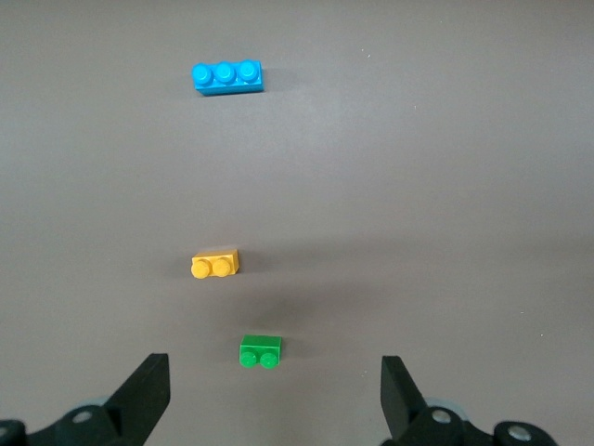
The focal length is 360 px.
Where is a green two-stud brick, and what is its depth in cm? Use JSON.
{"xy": [260, 351], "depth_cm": 56.5}
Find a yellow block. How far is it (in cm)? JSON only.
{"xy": [216, 264], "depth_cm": 53.5}
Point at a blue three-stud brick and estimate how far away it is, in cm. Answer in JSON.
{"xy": [226, 74], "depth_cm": 49.6}
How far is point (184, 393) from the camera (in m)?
0.621
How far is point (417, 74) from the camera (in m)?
0.533
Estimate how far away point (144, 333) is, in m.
0.602
